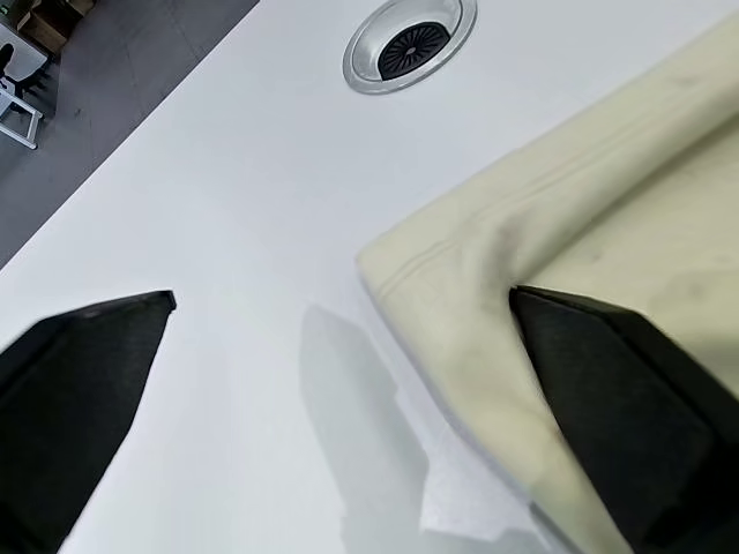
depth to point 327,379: 5.7 inches.
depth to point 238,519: 5.6 inches.
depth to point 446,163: 6.2 inches.
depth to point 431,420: 4.6 inches.
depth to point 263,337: 6.8 inches.
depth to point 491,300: 3.9 inches.
